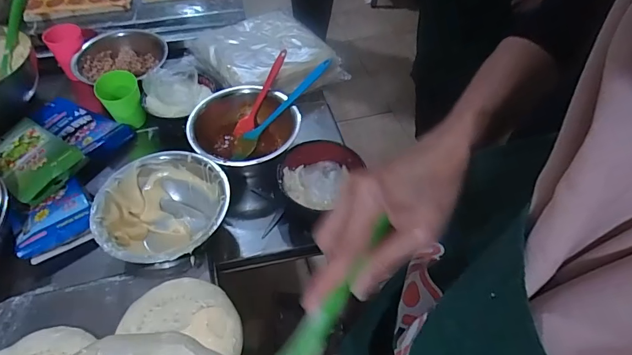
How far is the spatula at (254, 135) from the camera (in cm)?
73.3
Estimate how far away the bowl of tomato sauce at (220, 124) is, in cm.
73.1
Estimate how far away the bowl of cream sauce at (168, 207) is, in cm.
62.0
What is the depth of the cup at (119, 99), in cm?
77.5
